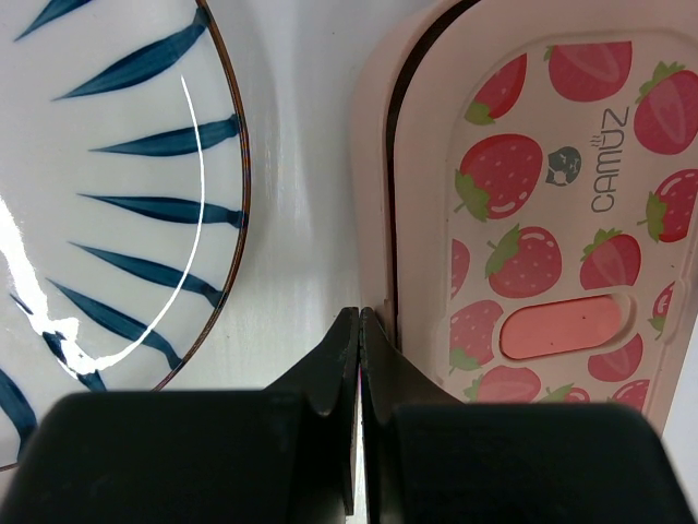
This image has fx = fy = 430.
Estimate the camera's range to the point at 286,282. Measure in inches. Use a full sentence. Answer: The range from the camera to the point at 286,282 is 6.3in.
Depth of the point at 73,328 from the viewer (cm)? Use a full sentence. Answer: Along the camera's viewing axis, the point at 73,328 is 14.1cm out.
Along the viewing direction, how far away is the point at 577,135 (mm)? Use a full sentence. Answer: Relative to the camera, the point at 577,135 sits at a depth of 108mm.
